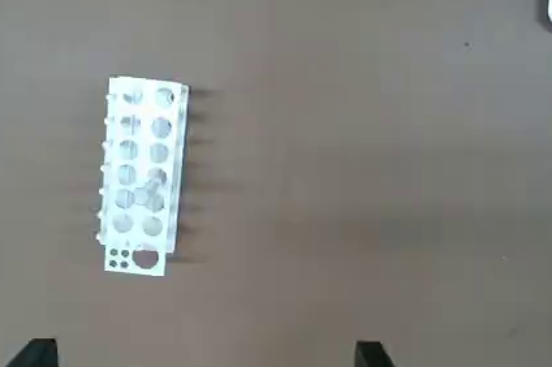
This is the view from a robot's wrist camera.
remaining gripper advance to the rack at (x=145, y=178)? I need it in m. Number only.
0.412

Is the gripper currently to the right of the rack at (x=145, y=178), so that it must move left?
yes

